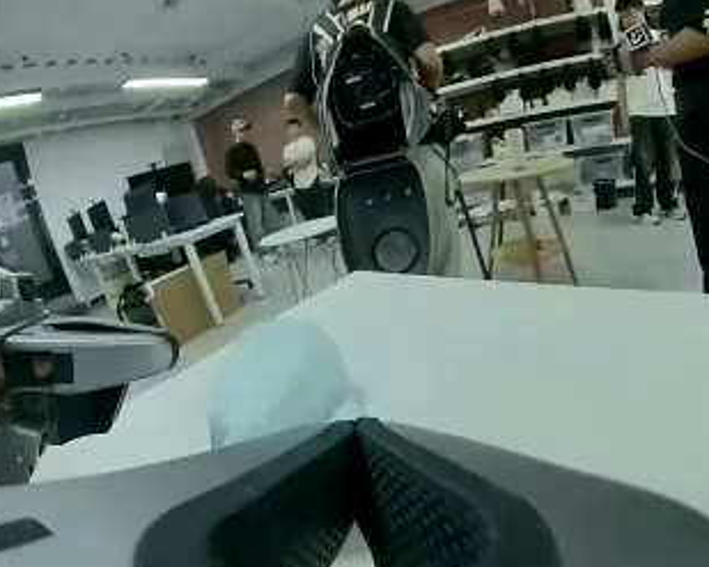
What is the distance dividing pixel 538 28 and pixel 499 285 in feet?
11.888

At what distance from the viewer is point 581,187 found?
9.940 ft

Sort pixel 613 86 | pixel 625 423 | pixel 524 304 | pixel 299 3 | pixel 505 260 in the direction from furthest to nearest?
pixel 299 3 → pixel 613 86 → pixel 505 260 → pixel 524 304 → pixel 625 423

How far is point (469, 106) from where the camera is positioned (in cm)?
340.9

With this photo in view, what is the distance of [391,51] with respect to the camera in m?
0.932

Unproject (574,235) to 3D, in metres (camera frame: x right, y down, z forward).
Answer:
(1.755, -0.360, 2.478)

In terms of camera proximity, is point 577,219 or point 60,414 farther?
point 577,219

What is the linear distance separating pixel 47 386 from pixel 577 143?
3.788 meters

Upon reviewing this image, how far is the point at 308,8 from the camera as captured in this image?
3111 millimetres

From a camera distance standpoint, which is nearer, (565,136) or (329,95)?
(329,95)

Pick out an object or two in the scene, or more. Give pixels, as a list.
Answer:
- pouch (283,375)

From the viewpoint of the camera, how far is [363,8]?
100.2 cm

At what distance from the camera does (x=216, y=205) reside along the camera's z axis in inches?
115.01

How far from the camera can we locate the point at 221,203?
3062 mm

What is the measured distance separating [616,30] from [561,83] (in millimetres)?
742

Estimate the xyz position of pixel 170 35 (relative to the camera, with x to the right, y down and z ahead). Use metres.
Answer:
(-2.079, -2.738, 3.070)

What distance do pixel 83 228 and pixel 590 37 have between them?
6.192 metres

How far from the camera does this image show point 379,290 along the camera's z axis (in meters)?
0.523
